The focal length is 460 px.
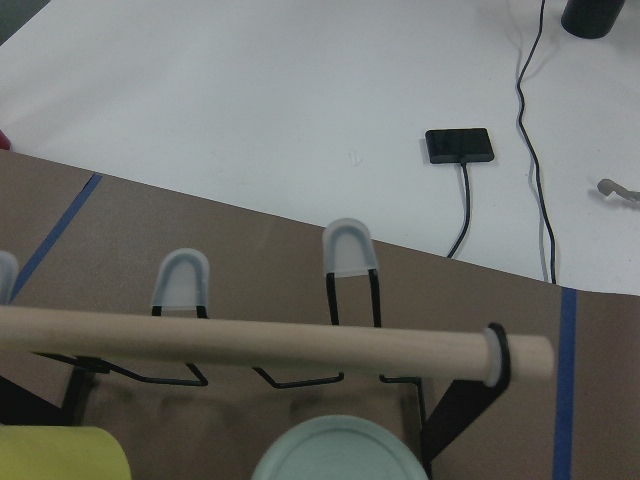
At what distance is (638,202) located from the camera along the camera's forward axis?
19.90 inches

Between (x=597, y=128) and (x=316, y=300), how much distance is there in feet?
1.482

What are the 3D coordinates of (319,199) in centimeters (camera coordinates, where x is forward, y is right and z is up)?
(52.2, -0.1, 4.8)

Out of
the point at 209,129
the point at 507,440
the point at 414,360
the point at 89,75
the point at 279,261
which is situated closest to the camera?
the point at 414,360

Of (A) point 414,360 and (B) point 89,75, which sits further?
(B) point 89,75

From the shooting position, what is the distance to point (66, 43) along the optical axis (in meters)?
0.701

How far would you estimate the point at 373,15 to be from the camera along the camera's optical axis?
71.5 cm

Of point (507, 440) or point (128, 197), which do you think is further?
point (128, 197)

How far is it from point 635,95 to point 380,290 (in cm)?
50.0

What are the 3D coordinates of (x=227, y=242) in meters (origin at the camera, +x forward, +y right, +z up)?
(0.374, -0.074, 0.000)

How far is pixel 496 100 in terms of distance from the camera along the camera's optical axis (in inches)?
23.73

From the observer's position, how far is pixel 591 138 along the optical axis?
22.08 inches

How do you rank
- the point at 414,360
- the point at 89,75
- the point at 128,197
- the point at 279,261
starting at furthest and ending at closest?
the point at 89,75, the point at 128,197, the point at 279,261, the point at 414,360

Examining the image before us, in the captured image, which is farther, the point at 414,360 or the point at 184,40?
the point at 184,40

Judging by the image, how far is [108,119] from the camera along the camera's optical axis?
0.605m

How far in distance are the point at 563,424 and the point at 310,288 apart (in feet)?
0.615

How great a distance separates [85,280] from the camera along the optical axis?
1.181ft

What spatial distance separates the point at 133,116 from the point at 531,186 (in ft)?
1.638

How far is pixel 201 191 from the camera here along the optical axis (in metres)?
0.533

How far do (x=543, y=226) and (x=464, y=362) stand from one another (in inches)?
16.17

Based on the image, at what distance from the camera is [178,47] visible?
0.686 metres

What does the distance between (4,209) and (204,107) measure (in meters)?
0.285

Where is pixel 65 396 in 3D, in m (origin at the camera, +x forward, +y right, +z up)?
(0.306, -0.168, -0.102)
